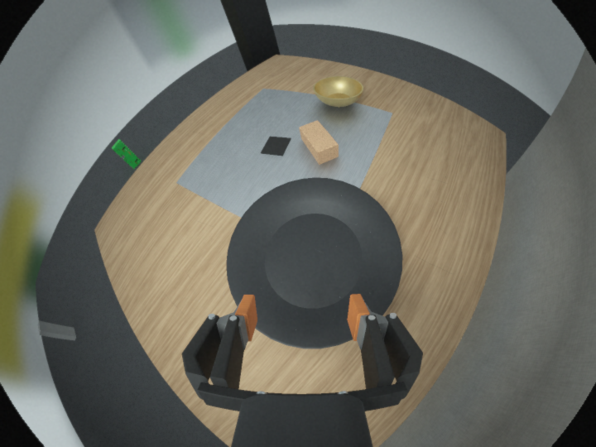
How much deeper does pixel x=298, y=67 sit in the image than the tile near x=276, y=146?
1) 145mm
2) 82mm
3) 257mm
1) 145mm
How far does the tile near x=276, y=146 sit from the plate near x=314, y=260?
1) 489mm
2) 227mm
2) 227mm
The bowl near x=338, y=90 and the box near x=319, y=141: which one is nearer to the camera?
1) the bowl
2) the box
2) the box
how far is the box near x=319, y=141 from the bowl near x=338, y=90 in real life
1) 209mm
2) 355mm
1) 209mm
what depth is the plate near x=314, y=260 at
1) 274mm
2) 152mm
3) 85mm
1) 274mm
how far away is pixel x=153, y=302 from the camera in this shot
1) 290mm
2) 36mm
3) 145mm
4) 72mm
1) 290mm
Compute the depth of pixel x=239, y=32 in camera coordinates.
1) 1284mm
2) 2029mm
1) 1284mm
